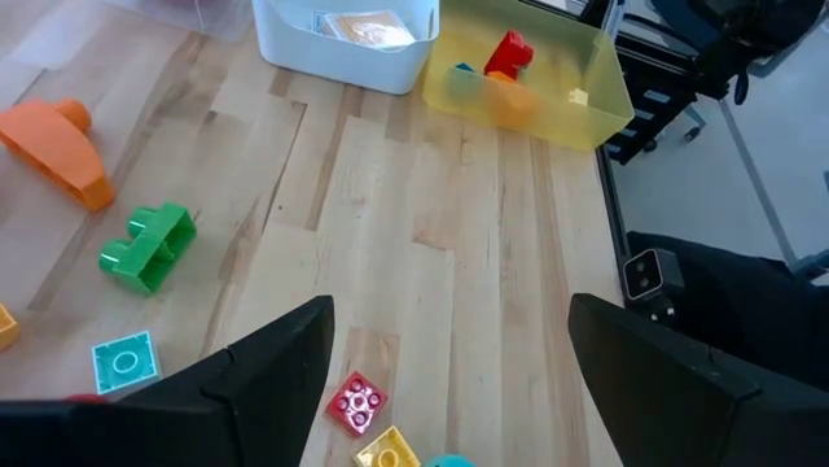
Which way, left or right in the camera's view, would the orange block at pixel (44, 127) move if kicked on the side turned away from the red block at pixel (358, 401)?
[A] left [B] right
[B]
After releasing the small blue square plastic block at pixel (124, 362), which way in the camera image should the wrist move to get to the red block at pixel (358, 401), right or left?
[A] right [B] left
[A]
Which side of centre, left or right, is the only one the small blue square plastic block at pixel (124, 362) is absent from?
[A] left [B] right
[B]
